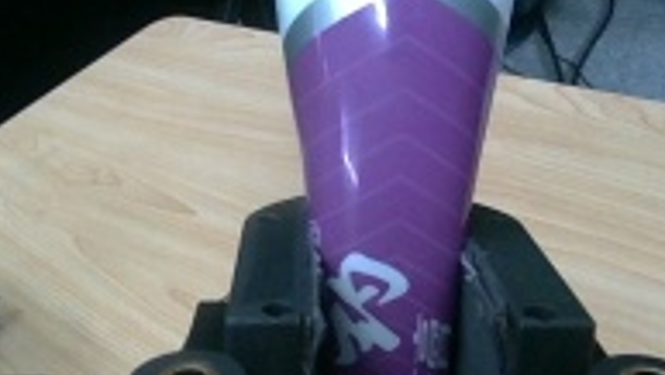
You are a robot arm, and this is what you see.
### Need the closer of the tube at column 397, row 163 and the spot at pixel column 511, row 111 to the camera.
tube at column 397, row 163

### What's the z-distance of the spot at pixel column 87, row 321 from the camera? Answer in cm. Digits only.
39.2

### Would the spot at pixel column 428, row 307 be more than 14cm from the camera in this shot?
No.

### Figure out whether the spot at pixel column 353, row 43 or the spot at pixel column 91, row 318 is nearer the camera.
spot at pixel column 353, row 43

